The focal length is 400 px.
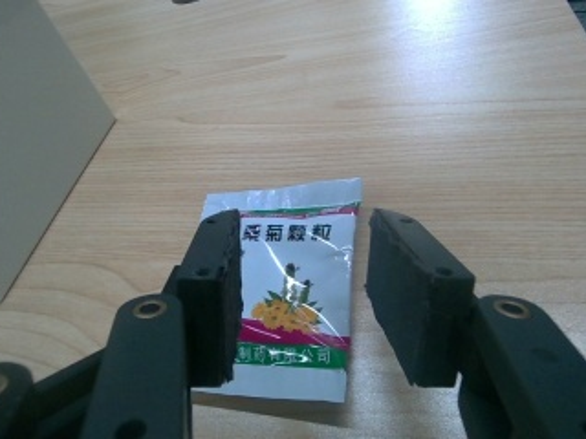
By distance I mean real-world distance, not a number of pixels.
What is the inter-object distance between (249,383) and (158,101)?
0.623 ft

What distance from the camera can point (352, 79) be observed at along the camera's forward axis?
0.21 metres

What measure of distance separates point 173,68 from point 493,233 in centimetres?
22.5

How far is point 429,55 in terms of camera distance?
0.21 m

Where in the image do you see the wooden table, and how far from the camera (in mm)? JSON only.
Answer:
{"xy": [455, 110], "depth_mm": 184}

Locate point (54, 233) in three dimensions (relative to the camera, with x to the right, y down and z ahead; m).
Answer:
(-0.119, 0.007, 0.191)

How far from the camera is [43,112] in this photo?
7.50 inches

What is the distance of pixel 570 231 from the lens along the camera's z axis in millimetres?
139

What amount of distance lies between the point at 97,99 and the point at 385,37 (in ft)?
0.56

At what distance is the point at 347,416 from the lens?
0.390 feet

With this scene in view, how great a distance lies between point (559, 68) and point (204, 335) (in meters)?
0.20

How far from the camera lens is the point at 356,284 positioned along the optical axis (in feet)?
0.47

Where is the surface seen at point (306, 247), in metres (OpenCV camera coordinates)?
(0.005, 0.010, 0.143)

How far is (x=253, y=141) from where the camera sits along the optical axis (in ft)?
0.66

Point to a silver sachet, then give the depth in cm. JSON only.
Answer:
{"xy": [293, 286], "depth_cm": 13.6}

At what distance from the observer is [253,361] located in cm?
12.3

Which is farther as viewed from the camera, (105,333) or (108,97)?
(108,97)

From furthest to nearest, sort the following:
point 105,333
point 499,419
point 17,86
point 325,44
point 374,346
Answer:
point 325,44 > point 17,86 > point 105,333 > point 374,346 > point 499,419

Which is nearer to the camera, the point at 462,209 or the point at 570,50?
the point at 462,209
